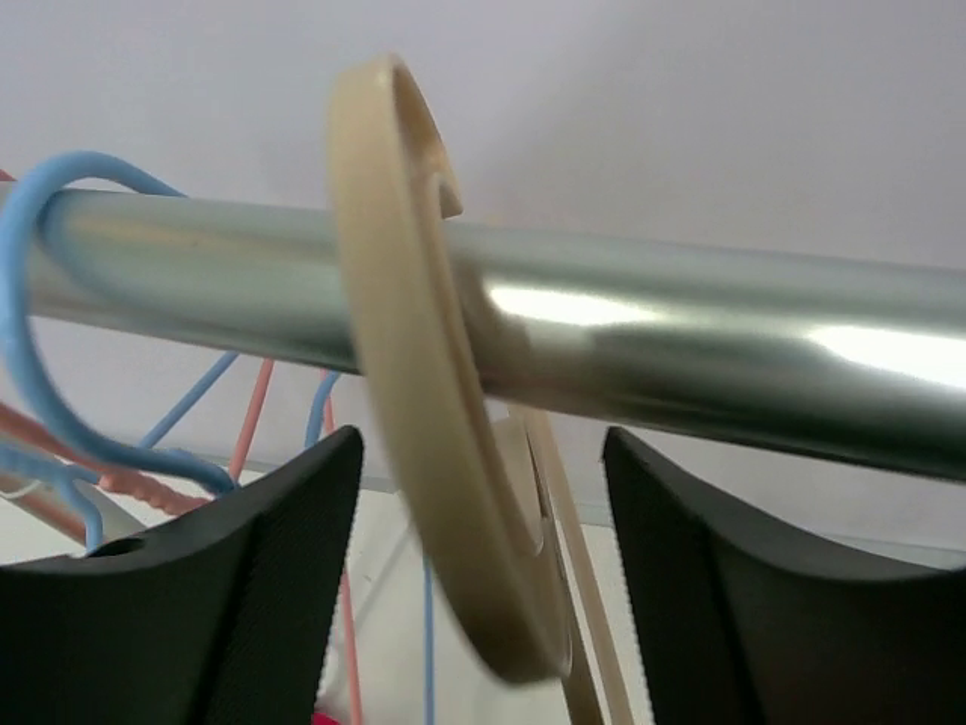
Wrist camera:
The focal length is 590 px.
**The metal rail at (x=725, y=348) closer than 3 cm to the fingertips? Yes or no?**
no

